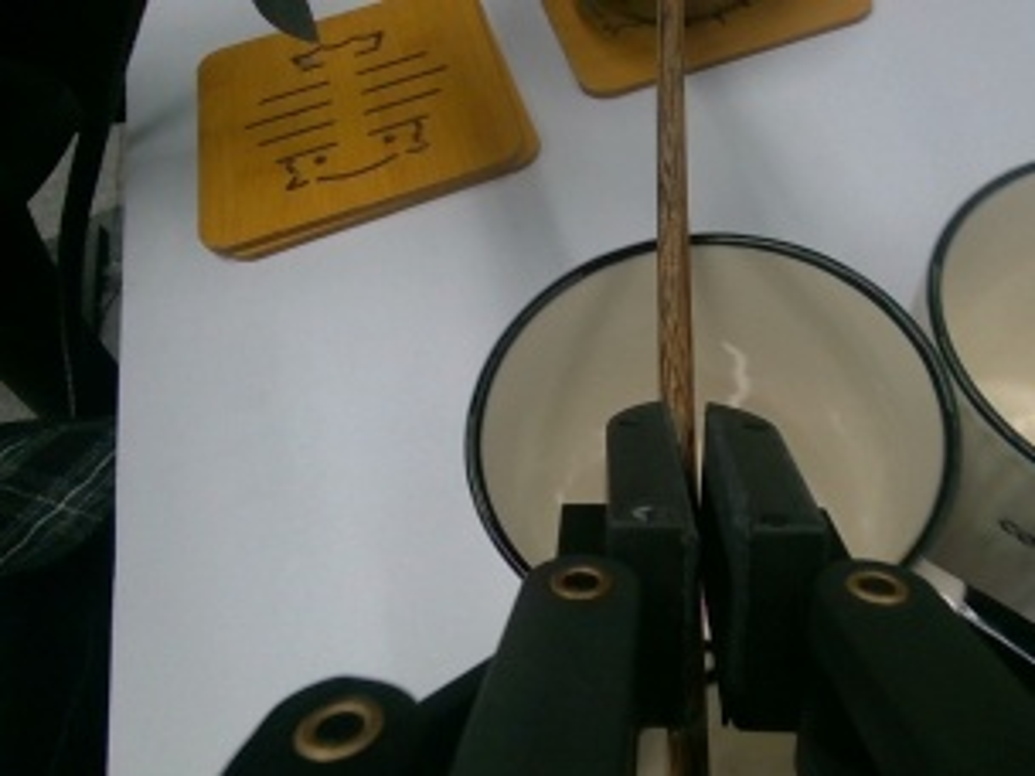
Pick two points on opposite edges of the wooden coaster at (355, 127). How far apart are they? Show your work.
True span: about 14.4 cm
Edge pixels: (199, 166), (503, 65)
Apparent span = sqrt((503 - 199)^2 + (166 - 65)^2) = 320 px
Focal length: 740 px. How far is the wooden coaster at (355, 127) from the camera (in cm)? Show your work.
Distance from the camera = focal length * true span / apparent span = 740 * 14.4 / 320 = 33.3 cm
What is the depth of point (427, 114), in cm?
32.8
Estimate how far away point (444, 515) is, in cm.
23.8
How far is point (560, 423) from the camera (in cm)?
16.8
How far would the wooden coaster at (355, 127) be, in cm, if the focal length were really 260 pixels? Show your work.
Distance from the camera = focal length * true span / apparent span = 260 * 14.4 / 320 = 11.7 cm
